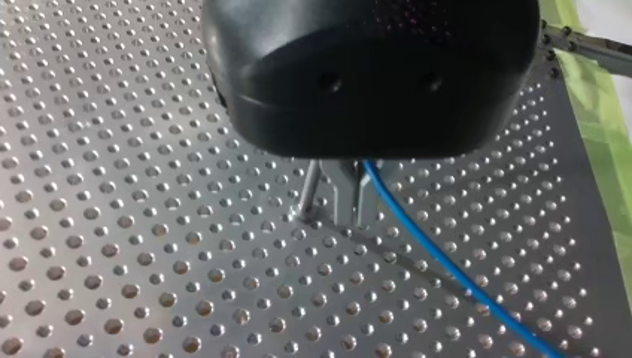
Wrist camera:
the depth at pixel (45, 203)?
Answer: 0.264 metres, roughly.
Calculate the distance from pixel (115, 322) to pixel (45, 203).
Answer: Approximately 0.087 metres.
What's the depth of pixel (465, 249) in this frame?
Answer: About 0.303 metres.
Compute the depth of pixel (52, 136) in camera coordinates.
Answer: 0.297 metres from the camera.
